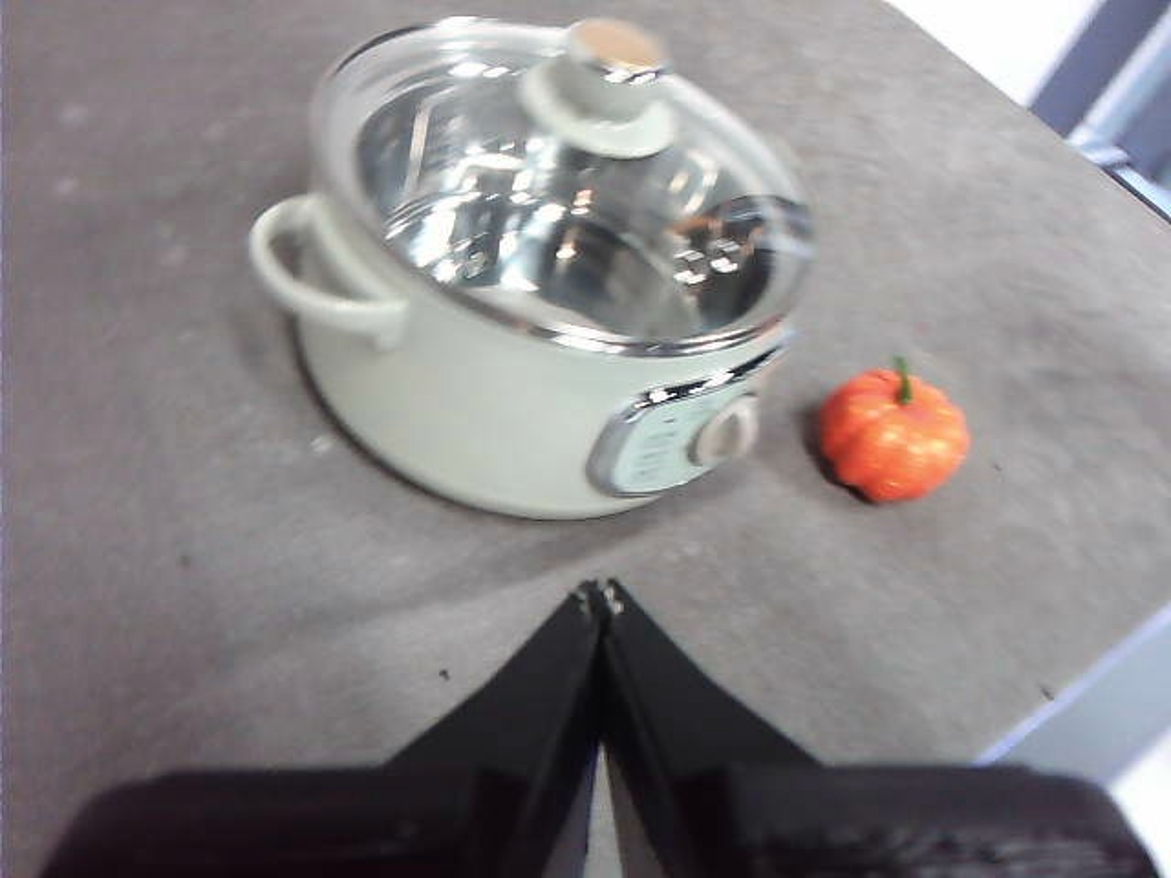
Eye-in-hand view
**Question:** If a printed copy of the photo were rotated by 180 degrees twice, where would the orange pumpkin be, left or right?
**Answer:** right

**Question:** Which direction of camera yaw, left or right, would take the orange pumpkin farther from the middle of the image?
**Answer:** left

